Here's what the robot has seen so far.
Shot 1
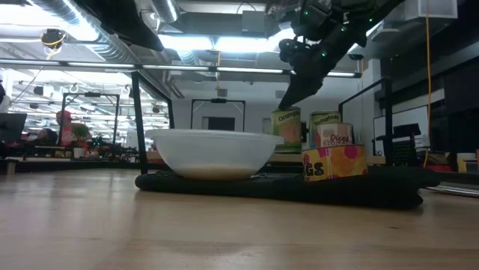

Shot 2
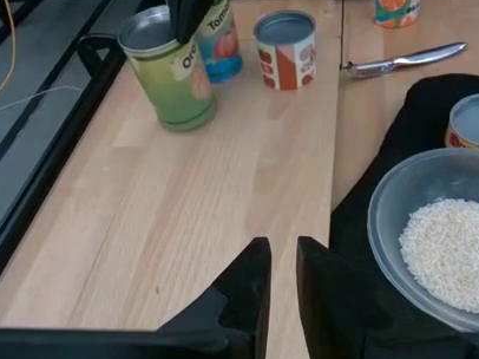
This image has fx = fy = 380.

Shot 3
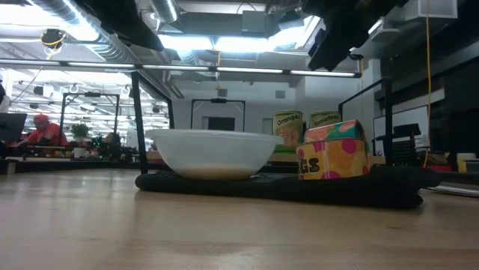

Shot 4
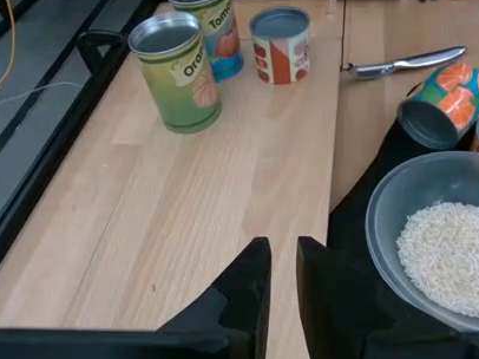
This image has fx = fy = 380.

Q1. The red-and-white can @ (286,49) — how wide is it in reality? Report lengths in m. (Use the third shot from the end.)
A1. 0.059 m.

